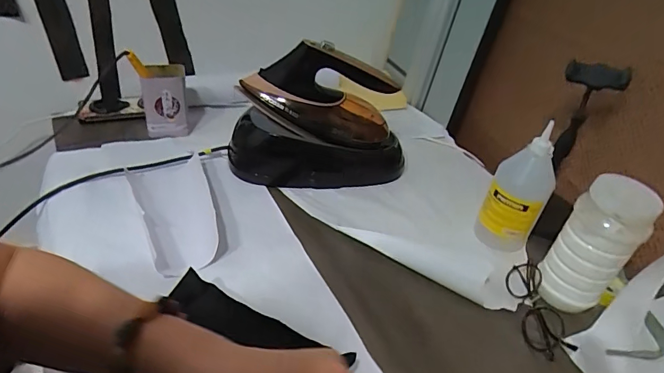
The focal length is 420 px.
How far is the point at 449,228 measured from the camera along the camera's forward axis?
0.67 m

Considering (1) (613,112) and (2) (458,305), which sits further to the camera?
(1) (613,112)

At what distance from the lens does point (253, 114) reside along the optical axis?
0.70m

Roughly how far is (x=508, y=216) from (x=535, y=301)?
12.0cm

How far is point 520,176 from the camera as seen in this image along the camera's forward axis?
580 millimetres

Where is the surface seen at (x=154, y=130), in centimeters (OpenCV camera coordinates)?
(-32.3, -10.2, 75.8)

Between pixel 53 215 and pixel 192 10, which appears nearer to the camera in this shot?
pixel 53 215

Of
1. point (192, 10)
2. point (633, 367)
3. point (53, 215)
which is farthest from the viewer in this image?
point (192, 10)

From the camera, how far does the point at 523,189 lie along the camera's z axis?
58.5 centimetres

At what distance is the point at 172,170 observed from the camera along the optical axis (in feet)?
2.21

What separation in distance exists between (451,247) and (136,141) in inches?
21.83

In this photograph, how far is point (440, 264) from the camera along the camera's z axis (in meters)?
0.56

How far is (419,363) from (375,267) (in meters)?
0.13

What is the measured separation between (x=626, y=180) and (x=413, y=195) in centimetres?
33.1

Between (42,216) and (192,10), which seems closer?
(42,216)

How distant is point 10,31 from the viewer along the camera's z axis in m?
0.72

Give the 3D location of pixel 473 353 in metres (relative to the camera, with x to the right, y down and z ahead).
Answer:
(0.167, 0.198, 0.493)

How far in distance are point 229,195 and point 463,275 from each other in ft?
1.21

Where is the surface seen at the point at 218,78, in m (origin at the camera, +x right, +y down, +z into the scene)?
(-0.231, -0.220, 0.847)

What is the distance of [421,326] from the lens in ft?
1.66

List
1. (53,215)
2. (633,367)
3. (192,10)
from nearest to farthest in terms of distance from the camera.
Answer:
1. (633,367)
2. (53,215)
3. (192,10)

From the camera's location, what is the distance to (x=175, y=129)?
775 mm

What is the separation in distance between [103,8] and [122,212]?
16.26 inches
